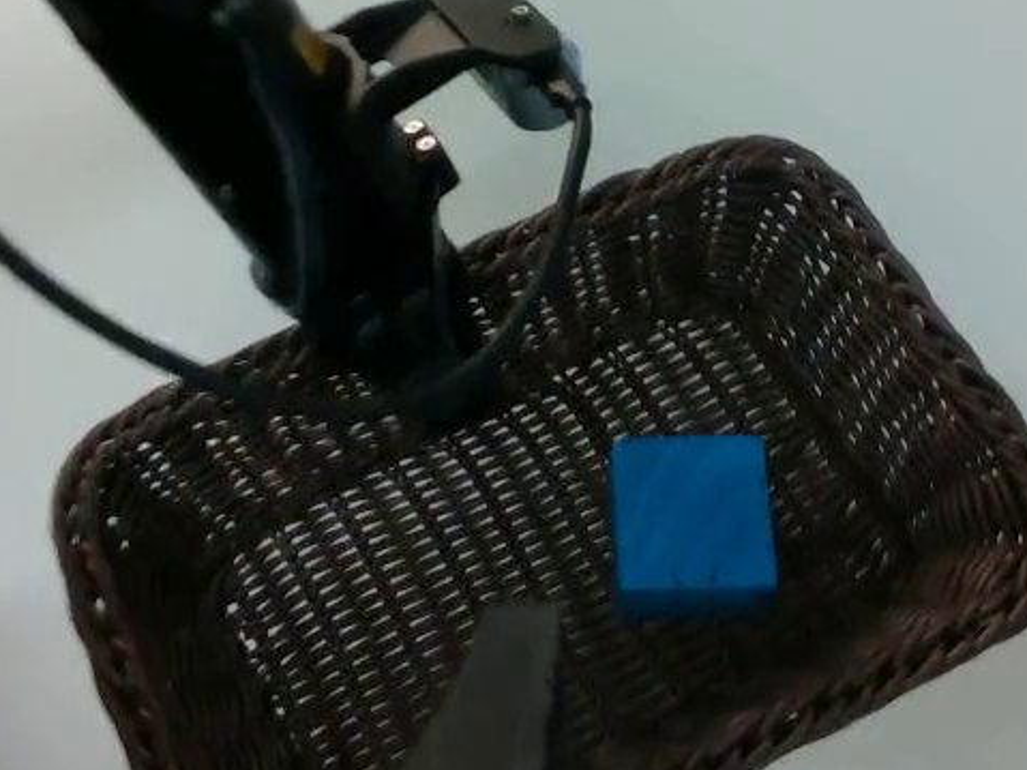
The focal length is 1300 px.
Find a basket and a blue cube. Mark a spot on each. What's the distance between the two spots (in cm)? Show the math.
Basket: pixel (1025, 502), depth ≈ 44.1 cm
Blue cube: pixel (693, 524), depth ≈ 45.1 cm
Difference in the image plane ≈ 11.0 cm
Depth difference = 45.1 - 44.1 = 1.0 cm
Distance = √(difference in the image plane² + depth difference²) = √(11.0² + 1.0²) = 11.0 cm
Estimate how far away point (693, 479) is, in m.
0.458
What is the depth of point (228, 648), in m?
0.525
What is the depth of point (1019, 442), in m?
0.450
